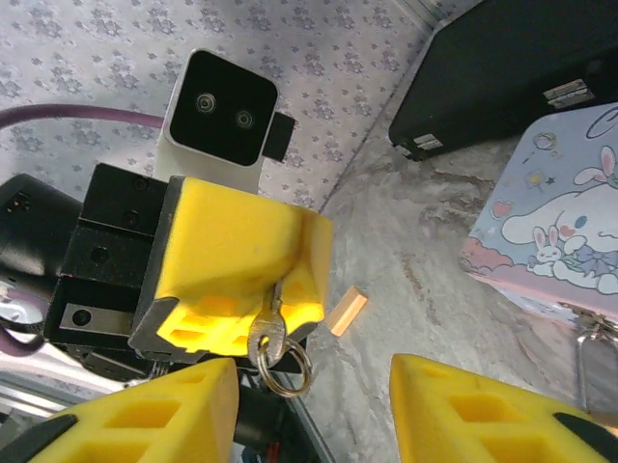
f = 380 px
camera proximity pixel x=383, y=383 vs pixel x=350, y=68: Pixel x=383, y=383
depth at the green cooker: Green cooker not found
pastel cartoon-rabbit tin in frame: YES
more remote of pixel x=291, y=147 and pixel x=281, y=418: Pixel x=291, y=147
